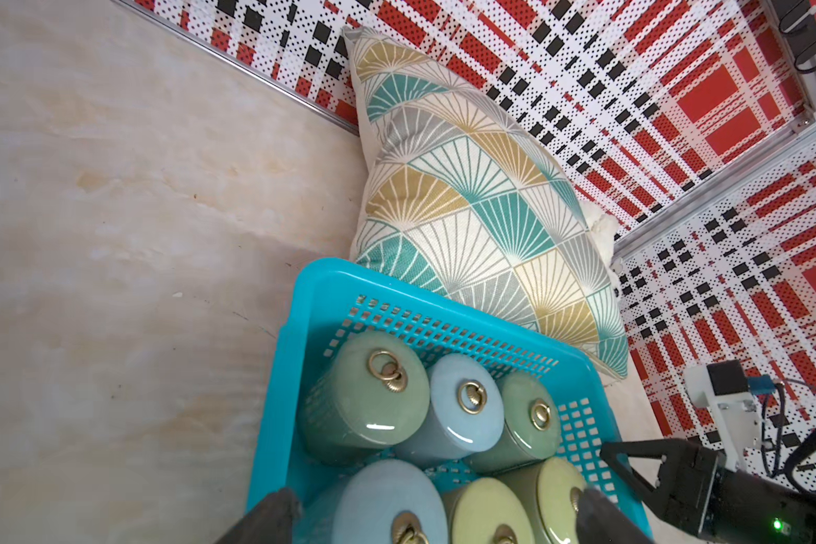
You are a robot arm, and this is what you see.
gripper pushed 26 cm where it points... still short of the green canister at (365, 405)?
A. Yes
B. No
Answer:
B. No
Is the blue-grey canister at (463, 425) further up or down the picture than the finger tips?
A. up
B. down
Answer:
A. up
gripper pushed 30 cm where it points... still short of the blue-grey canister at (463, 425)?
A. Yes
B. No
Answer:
B. No
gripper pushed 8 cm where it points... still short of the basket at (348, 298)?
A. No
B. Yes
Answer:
B. Yes
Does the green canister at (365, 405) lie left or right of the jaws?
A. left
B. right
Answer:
A. left
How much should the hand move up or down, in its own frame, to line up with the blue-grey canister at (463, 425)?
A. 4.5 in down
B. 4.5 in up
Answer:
A. 4.5 in down
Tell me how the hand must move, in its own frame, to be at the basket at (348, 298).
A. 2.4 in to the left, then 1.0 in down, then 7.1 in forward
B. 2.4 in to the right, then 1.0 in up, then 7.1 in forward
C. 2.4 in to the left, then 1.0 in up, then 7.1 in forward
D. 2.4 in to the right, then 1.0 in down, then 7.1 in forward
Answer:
A. 2.4 in to the left, then 1.0 in down, then 7.1 in forward
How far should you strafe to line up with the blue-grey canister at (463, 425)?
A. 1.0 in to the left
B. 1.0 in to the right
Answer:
B. 1.0 in to the right
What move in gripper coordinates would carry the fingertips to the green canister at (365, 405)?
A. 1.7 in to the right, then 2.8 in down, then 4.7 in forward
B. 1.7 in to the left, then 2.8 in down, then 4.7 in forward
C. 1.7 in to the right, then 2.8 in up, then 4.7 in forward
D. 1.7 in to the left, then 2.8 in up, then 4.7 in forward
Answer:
B. 1.7 in to the left, then 2.8 in down, then 4.7 in forward
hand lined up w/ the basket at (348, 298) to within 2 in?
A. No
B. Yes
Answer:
A. No
